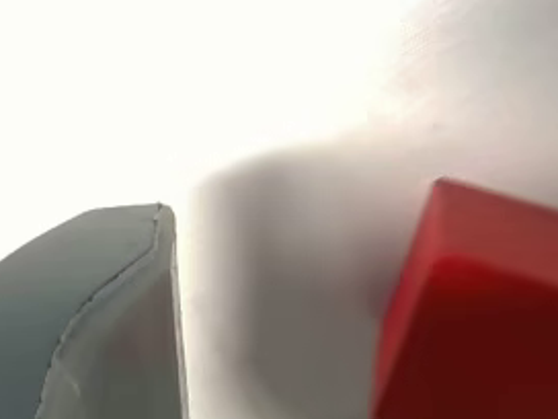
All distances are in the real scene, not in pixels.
point (197, 333) ↔ point (89, 79) distance: 0.066 m
point (556, 155) ↔ point (117, 1) distance: 0.095 m
point (483, 204) ↔ point (329, 29) distance: 0.046 m
depth reading for point (93, 5): 0.173 m
which farther point (329, 29) vs point (197, 333): Point (197, 333)
estimated depth of point (117, 1): 0.172 m
camera-to-point (89, 79) distance: 0.179 m
camera-to-point (556, 155) distance: 0.169 m
